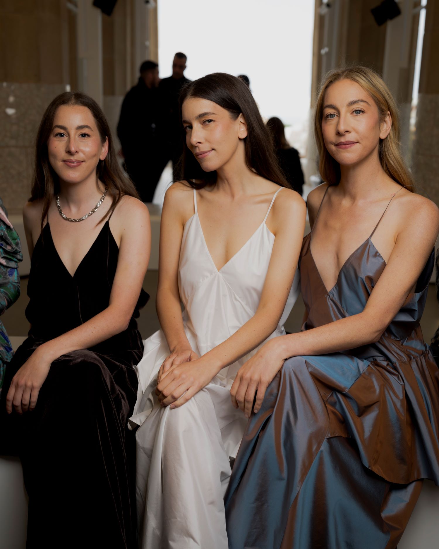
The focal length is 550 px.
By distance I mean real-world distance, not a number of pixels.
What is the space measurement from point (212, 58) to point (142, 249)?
17990 millimetres

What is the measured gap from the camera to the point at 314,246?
2000 millimetres

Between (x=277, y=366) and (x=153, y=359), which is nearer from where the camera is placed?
(x=277, y=366)

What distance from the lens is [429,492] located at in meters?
1.67

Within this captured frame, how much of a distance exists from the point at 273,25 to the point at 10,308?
1707 cm

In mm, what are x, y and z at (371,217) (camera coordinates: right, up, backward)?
(516, 195, -1871)

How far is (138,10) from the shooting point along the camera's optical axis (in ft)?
43.3

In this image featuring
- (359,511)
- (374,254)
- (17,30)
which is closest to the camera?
(359,511)

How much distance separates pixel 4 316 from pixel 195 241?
2663mm

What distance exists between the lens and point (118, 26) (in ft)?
40.7

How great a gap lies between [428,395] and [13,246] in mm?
1458

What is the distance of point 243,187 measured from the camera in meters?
2.08

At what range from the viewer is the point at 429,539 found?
65.5 inches

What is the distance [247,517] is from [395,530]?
421 millimetres

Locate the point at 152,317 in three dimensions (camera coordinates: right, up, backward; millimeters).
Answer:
(-505, -325, -4164)

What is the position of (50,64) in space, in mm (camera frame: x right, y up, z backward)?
(-1983, 2461, -6461)

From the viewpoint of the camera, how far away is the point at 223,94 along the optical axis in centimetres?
191

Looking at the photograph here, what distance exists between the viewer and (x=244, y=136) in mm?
2012

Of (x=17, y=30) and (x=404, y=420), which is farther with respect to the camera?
(x=17, y=30)

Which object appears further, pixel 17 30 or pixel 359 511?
pixel 17 30

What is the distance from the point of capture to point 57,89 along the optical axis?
21.7 feet

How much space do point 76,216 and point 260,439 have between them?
42.4 inches

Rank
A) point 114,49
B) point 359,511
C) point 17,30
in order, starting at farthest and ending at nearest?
point 114,49 → point 17,30 → point 359,511
